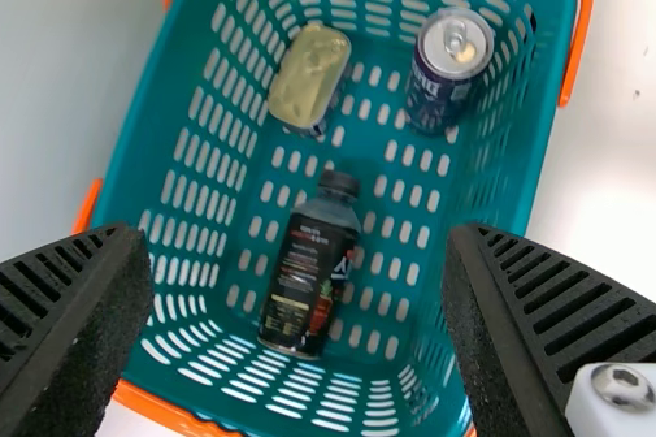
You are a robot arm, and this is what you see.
Let's figure out how wide the bottle is. I need it in cm.
6.2 centimeters
Sanity check: how long is the bottle really in cm?
16.2 centimeters
